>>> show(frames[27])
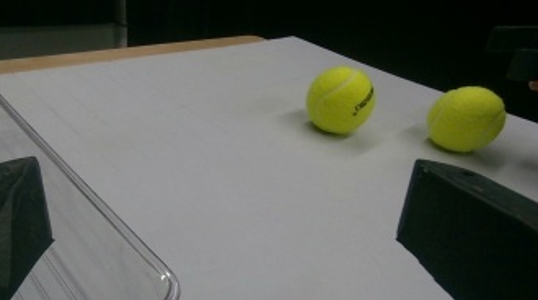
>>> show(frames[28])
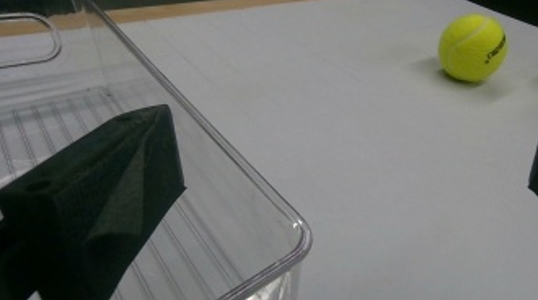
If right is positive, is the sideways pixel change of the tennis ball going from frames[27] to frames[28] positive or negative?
positive
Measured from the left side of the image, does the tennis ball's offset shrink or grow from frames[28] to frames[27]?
shrink
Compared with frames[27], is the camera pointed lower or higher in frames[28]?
lower
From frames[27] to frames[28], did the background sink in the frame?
no
